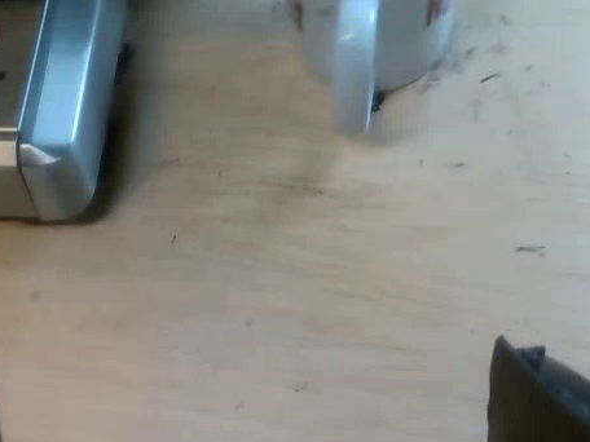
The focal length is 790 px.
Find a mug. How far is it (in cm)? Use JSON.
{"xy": [369, 16], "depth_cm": 32.1}
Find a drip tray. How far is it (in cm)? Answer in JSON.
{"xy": [66, 93], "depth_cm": 36.1}
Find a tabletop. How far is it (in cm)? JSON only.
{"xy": [259, 326], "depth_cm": 36.0}
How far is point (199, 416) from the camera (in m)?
0.35
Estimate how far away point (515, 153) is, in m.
0.38
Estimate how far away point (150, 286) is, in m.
0.38
